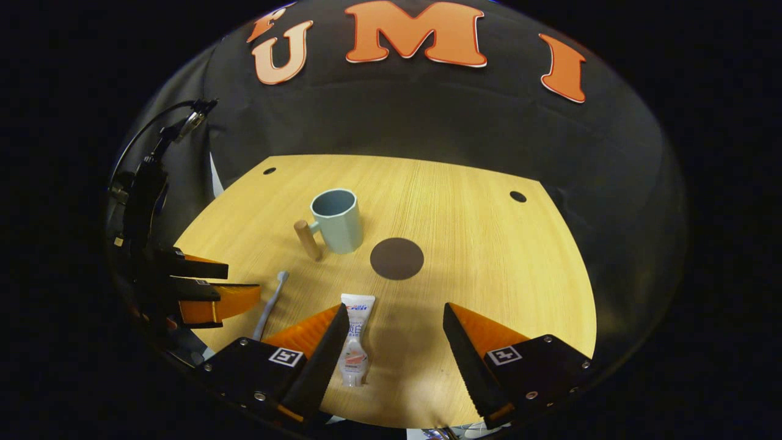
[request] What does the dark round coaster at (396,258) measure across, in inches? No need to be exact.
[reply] 3 in
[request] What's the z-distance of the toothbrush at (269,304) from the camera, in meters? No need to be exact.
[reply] 0.25 m
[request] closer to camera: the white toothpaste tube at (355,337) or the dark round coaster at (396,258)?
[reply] the white toothpaste tube
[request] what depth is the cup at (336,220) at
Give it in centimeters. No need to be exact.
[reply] 26 cm
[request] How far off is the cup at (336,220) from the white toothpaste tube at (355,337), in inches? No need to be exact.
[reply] 7 in
